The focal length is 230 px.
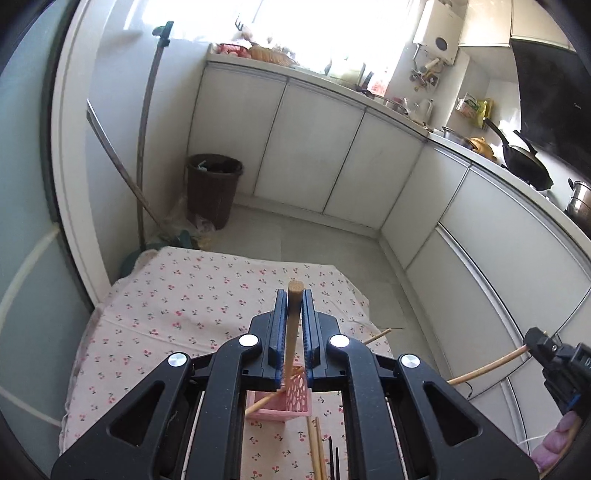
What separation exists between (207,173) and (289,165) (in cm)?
44.7

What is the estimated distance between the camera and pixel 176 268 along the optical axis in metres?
0.45

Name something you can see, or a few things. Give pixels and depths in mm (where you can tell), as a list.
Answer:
- light curved stick (488, 366)
- dark brown ribbed bin (213, 188): 858 mm
- counter (177, 303): 385 mm
- black wok (525, 163)
- round wooden stick (294, 325): 119 mm
- pink plastic holder (283, 397): 298 mm

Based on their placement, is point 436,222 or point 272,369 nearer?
point 272,369

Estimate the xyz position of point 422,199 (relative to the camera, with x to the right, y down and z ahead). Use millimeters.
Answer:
(656, -217, 1031)

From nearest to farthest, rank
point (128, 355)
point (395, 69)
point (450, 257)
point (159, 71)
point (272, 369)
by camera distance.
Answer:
1. point (272, 369)
2. point (128, 355)
3. point (159, 71)
4. point (450, 257)
5. point (395, 69)

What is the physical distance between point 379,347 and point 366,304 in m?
0.17

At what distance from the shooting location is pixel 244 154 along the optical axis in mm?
1055

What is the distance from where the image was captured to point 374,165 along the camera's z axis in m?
1.13

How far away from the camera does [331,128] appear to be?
3.282ft

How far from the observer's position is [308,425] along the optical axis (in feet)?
0.91

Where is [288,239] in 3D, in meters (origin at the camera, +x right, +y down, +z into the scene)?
(-0.036, -0.010, 1.146)

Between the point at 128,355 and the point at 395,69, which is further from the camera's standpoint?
the point at 395,69

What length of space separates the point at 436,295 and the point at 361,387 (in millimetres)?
999

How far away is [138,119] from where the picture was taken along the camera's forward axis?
18.64 inches

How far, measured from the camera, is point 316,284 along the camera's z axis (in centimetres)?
54.9

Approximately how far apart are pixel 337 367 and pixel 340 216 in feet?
4.23

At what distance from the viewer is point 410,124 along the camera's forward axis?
0.97 m
